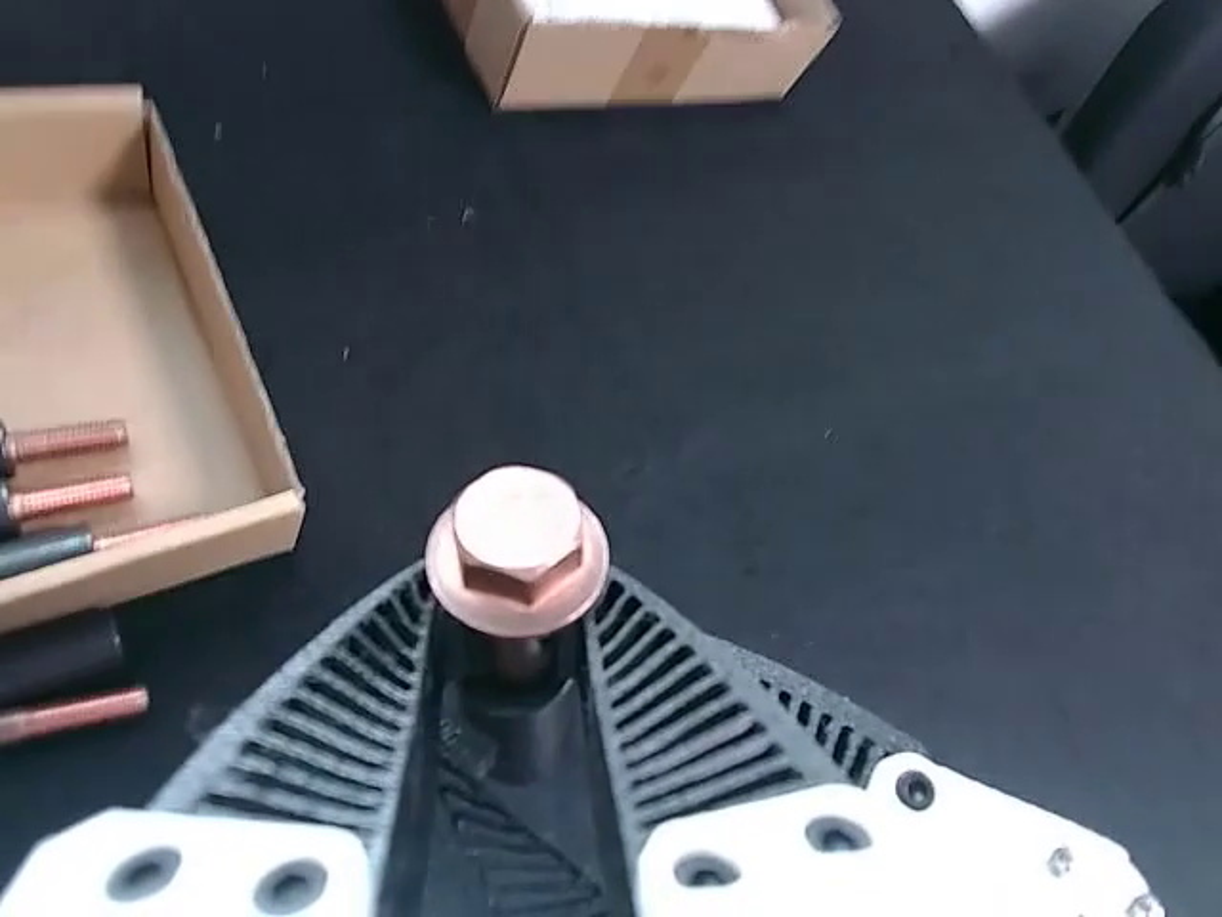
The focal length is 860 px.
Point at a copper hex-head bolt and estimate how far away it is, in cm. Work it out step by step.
Pixel: (516, 553)
Edges: (458, 618), (578, 497)
Size in pixels = √((578 − 458)² + (618 − 497)²) = 170 px
Real size ≈ 2.1 cm
Depth = focal length × real size ÷ size in pixels = 860 × 2.1 ÷ 170 = 10.6 cm
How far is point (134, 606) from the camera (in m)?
0.25
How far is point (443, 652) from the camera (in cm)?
11.5
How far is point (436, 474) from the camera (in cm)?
30.6
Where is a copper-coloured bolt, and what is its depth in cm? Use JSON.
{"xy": [65, 440], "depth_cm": 26.1}
